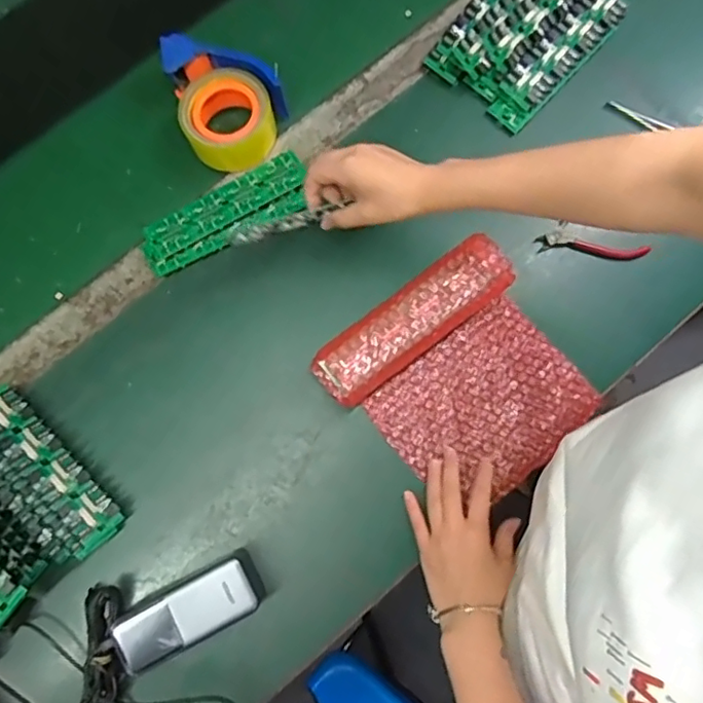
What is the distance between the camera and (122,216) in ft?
2.141

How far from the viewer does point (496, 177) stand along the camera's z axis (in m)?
0.469

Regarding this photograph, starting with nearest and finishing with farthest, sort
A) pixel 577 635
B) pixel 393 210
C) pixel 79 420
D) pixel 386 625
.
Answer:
pixel 577 635 < pixel 393 210 < pixel 79 420 < pixel 386 625

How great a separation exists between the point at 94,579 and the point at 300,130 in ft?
1.721

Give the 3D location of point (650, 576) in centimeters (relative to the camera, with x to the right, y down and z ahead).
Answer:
(14.1, 10.6, 27.6)

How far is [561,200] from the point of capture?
1.472 feet

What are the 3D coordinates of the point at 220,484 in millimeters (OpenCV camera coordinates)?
(-133, 135, 594)

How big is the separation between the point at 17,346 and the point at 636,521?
1.951 feet

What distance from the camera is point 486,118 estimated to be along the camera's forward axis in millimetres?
663

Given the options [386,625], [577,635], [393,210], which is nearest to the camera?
[577,635]

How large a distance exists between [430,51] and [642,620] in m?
0.613

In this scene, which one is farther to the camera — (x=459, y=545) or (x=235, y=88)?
(x=235, y=88)

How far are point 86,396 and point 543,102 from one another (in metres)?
0.588

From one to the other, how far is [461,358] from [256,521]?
27.0cm

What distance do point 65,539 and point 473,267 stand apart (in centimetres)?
45.9

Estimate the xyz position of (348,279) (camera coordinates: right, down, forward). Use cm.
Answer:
(-0.3, -8.0, 64.6)

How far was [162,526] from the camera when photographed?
0.593m

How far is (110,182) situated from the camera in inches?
25.72

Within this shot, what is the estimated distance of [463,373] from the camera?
61.4 centimetres

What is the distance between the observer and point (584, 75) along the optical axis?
0.663m

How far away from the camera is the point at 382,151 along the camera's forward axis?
0.529 metres

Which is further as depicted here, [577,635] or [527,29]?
[527,29]

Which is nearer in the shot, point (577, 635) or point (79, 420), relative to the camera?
point (577, 635)
